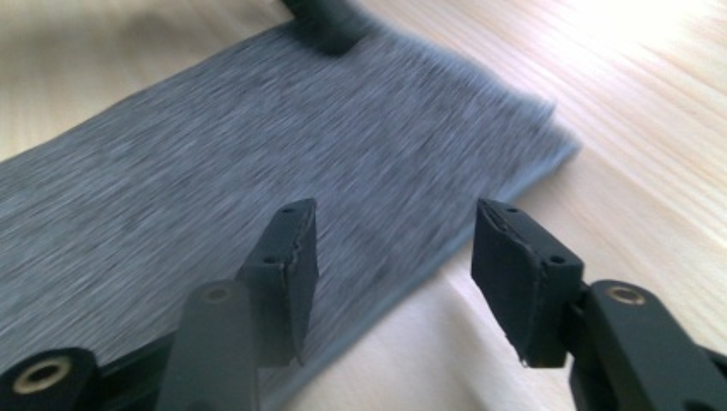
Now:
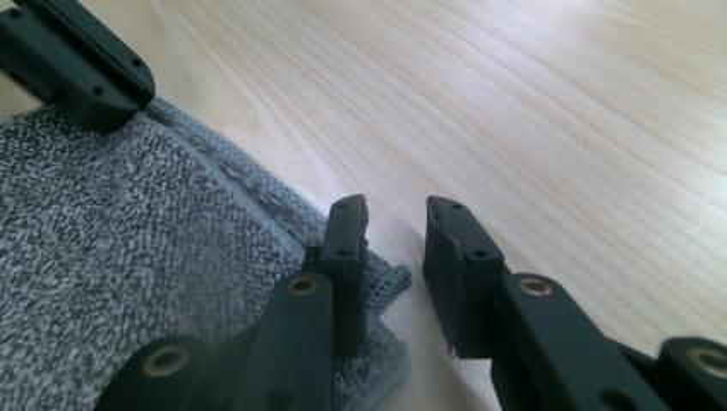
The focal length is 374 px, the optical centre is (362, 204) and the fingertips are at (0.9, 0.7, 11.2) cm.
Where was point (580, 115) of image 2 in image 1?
[687, 92]
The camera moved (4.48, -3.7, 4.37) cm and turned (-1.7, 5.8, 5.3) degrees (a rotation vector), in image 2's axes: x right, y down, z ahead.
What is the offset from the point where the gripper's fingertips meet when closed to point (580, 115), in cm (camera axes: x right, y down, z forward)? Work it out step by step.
Match in image 1: (687, 92)
Lens distortion: small
With the camera's turn undone = (687, 92) rotated by (1.7, -5.8, -5.3) degrees = (617, 63)
Disparity in y = 63 - 115 = -52 px
Pixels from centre = 63 - 204 = -141 px
Depth = (focal length × move down - pixels from centre × move ahead) / disparity = (374 × (-3.7) - (-141) × 4.37) / (-52) = (-1383.8 - (-616.17)) / (-52) = -767.63 / (-52) = 14.8 cm
Right of the camera = (x - centre x) × depth / focal length = (580 - 362) × 14.8 / 374 = 8.6 cm
Down from the camera = (y - centre y) × depth / focal length = (115 - 204) × 14.8 / 374 = -3.5 cm
From the fingertips = (right, down, depth) - fingertips = (8.6, -3.5, 14.8) - (0.9, 0.7, 11.2) = (7.7, -4.2, 3.6) cm
Between the fingers? no
